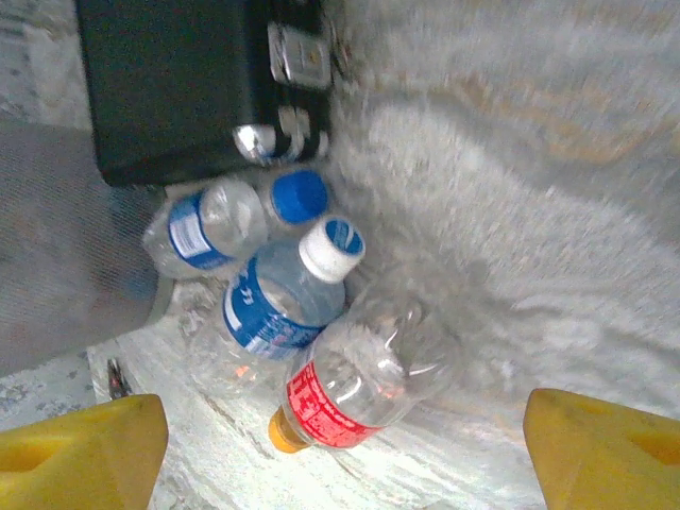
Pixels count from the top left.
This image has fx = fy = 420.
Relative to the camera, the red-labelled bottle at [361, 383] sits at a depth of 7.7 inches.
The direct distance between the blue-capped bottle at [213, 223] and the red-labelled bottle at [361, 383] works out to 5.4 inches.
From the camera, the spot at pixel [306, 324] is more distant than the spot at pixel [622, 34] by 2.8 inches.
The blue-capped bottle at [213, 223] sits 10.3 inches from the camera.
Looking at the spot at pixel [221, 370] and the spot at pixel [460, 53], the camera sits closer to the spot at pixel [460, 53].
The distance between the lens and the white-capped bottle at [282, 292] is 8.8 inches.
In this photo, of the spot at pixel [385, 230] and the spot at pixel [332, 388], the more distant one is the spot at pixel [385, 230].
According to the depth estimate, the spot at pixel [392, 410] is 7.9 inches from the camera.
